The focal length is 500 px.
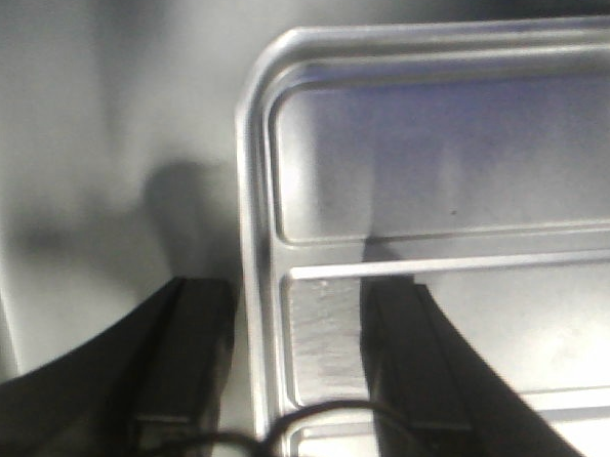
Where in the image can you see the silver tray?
[435,159]

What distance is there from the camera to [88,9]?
0.11 metres

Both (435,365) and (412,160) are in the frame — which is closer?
(435,365)

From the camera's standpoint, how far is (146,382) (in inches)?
3.43

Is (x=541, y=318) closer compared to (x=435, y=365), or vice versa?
(x=435, y=365)

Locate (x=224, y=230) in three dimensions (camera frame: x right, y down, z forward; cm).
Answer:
(-1.9, 0.0, 12.0)

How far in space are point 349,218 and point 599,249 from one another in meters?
0.06

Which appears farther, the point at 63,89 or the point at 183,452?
the point at 63,89

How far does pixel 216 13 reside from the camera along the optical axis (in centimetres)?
10.9

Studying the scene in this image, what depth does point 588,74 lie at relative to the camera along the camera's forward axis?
11.5 cm

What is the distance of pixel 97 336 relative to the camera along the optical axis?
8.8 centimetres

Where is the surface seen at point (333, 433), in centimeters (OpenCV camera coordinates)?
(0.8, 5.5, 13.9)

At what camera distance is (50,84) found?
110 mm

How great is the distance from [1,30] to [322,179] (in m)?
0.08

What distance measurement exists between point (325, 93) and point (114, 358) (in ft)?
0.23

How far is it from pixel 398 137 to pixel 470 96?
0.02 meters

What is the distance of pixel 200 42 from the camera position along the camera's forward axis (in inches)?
4.33

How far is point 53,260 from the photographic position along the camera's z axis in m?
0.12
